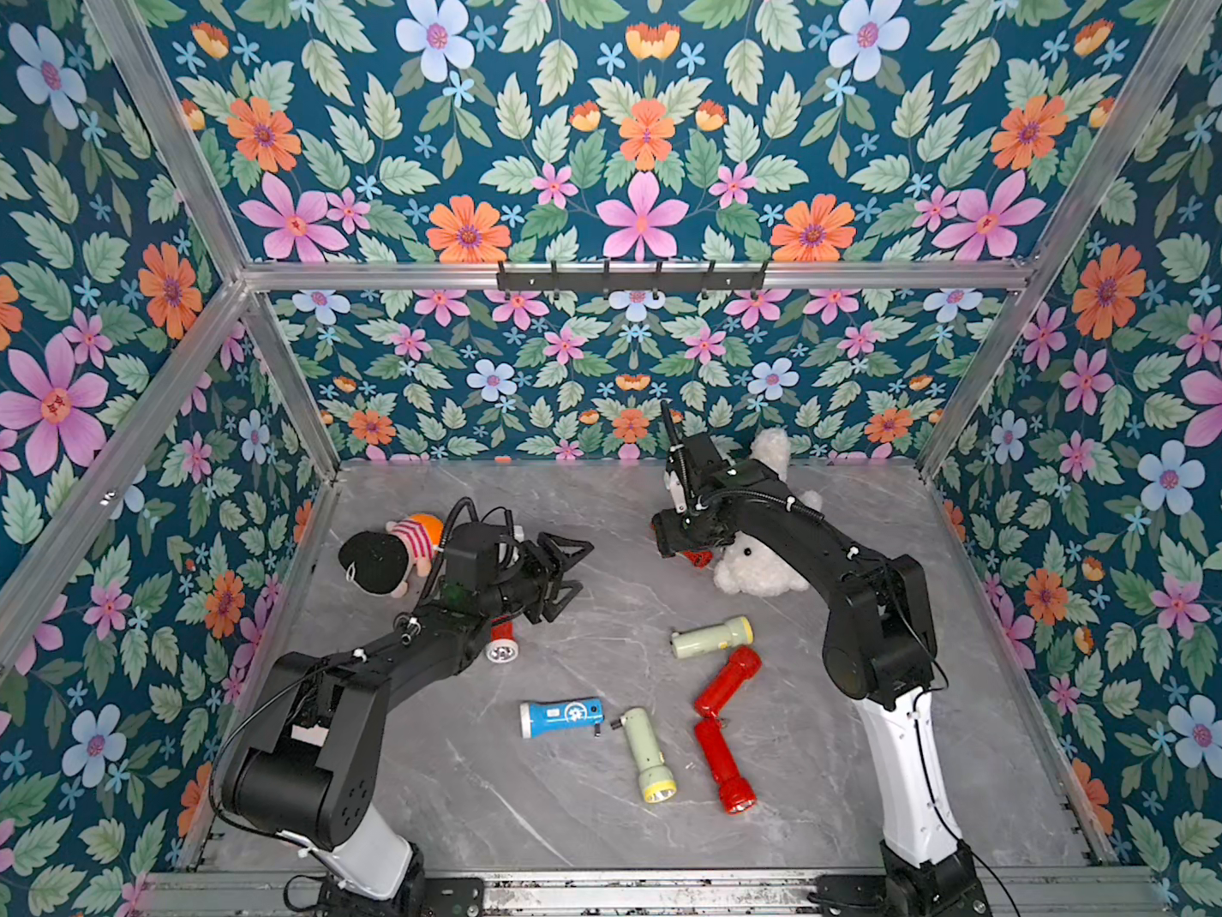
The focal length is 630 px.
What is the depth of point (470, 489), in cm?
119.5
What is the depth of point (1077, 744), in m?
0.903
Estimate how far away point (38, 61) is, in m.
0.633
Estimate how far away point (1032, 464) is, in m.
0.987
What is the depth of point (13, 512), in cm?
60.8
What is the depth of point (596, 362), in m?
1.094
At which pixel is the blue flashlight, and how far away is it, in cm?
(533, 717), 86.2 cm
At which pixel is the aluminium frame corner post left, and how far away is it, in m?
(129, 34), 0.708 m
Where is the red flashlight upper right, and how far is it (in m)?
(744, 663), 0.926 m
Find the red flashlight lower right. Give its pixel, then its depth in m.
(737, 794), 0.806 m
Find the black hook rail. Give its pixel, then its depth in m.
(555, 284), 0.937 m
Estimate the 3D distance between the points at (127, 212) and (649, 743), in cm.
92.8
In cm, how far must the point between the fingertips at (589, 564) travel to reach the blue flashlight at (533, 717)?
22.4
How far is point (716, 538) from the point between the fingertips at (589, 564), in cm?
19.5
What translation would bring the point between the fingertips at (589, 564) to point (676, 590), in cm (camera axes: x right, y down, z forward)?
14.3, 5.4, 15.0
